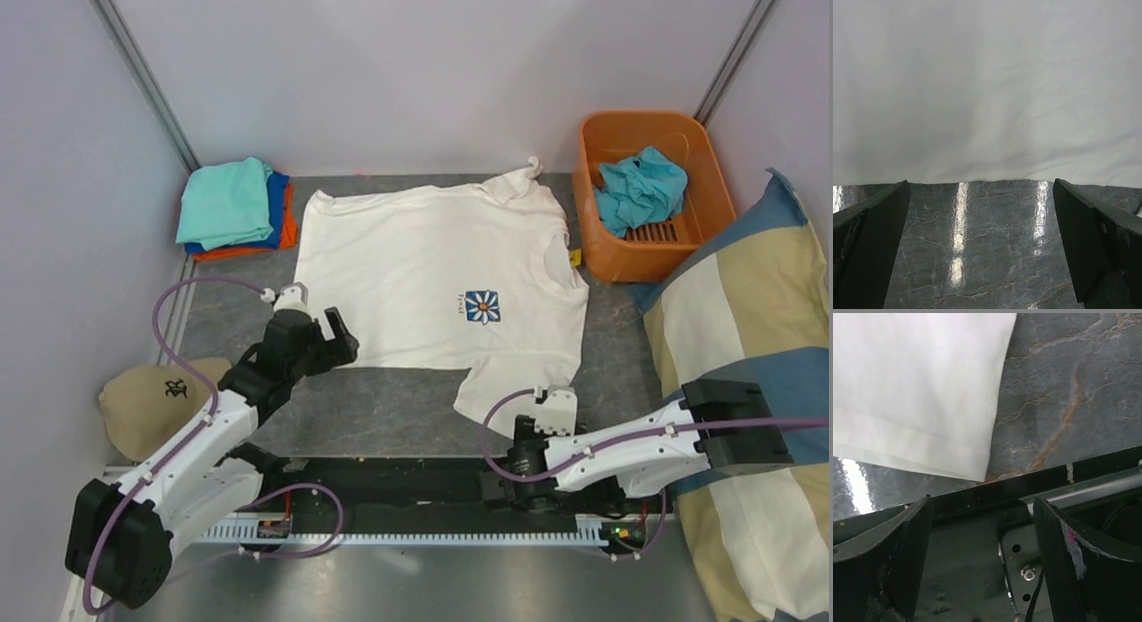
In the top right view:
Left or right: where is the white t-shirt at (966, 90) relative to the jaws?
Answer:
Left.
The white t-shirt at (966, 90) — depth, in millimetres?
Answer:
About 219 mm.
